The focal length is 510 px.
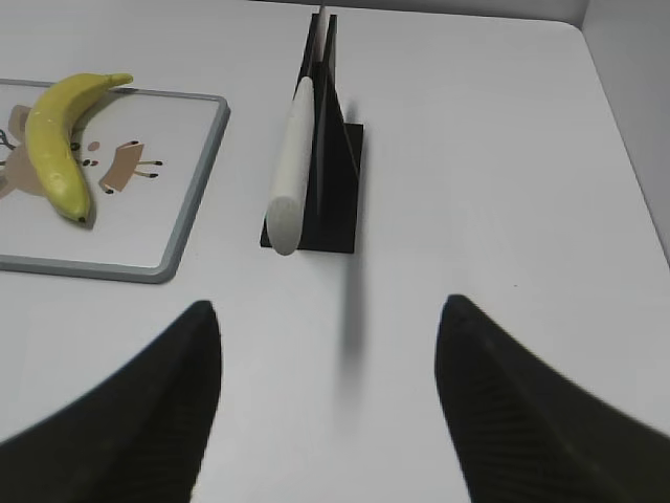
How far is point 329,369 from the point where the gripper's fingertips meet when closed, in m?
0.25

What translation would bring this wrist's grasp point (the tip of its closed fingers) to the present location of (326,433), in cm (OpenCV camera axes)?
(-0.6, 10.5, 21.5)

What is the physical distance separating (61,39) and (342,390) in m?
0.51

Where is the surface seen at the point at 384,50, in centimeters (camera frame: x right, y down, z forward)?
(5.5, -20.8, 59.2)

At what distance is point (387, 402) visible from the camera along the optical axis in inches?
13.72

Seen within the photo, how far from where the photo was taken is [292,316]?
385mm

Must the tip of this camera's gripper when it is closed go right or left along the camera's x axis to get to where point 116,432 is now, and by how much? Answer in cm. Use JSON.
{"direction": "left", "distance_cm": 2.8}

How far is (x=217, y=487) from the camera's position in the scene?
1.033 feet

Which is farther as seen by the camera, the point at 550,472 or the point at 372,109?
the point at 372,109

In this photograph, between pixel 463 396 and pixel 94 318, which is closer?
pixel 463 396

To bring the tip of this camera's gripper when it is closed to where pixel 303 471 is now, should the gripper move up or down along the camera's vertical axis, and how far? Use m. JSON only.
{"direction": "down", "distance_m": 0.123}

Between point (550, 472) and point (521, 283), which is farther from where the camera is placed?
point (521, 283)

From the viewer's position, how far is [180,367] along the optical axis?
91mm

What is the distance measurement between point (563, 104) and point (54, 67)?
1.779ft

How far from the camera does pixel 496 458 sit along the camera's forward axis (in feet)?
0.29

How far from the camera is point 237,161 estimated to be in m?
0.48

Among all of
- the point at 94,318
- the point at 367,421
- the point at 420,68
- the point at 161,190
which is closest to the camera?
the point at 367,421

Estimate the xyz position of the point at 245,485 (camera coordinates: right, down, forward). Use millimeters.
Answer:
(-56, 155, 316)

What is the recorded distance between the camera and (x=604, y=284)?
408 millimetres

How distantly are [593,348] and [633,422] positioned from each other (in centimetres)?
34.0

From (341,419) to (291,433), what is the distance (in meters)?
0.03

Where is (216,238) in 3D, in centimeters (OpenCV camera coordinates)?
(-10.1, 0.5, 42.9)

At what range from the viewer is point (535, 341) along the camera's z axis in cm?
37.8

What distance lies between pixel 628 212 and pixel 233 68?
1.369ft

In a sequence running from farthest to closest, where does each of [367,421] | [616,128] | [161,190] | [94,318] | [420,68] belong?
[420,68]
[616,128]
[161,190]
[94,318]
[367,421]

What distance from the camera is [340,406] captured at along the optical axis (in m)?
0.35

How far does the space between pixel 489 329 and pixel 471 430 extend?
0.02 m
